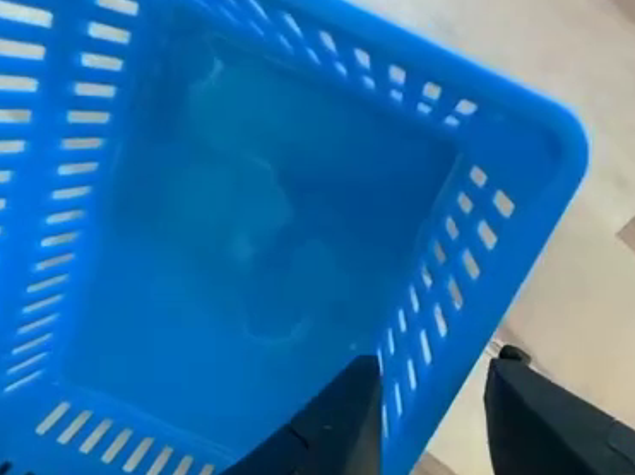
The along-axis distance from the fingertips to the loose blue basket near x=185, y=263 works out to 5.9 centimeters.
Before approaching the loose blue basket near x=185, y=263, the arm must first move 6.9 centimeters to the left and 0.3 centimeters up.
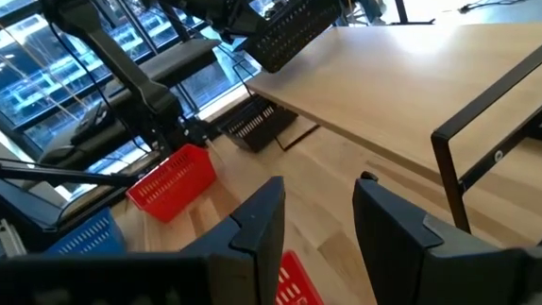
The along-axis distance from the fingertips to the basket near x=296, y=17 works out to 40.7 centimeters.
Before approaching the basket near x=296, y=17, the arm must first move 0.5 centimeters to the left and 6.1 centimeters up.
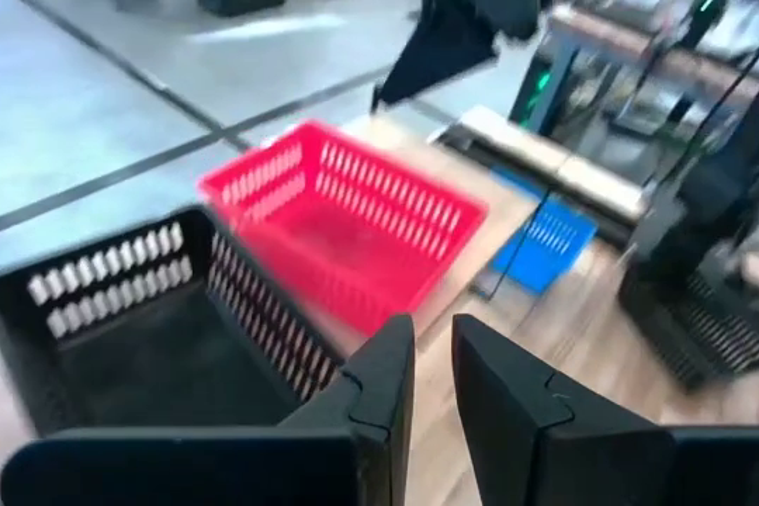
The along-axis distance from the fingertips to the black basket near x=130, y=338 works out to 12.9 centimeters.
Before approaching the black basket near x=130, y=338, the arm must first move 16.3 centimeters to the left and 7.6 centimeters down.
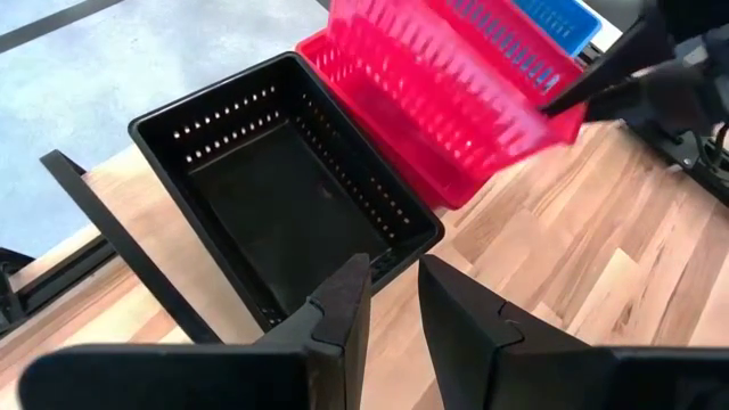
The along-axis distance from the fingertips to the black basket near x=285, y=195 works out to 15.1 centimeters.
